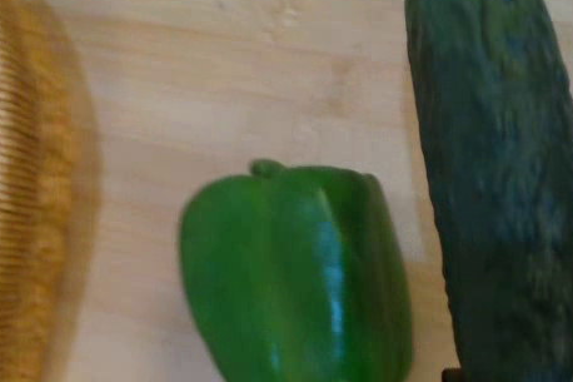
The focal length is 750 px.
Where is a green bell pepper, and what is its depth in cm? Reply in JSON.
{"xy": [298, 307], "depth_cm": 22.8}
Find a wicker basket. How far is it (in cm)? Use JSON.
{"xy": [24, 233], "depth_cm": 27.4}
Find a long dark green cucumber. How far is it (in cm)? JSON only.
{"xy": [511, 233], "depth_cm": 13.9}
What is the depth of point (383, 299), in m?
0.238
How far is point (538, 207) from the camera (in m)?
0.138
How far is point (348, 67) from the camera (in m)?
0.291
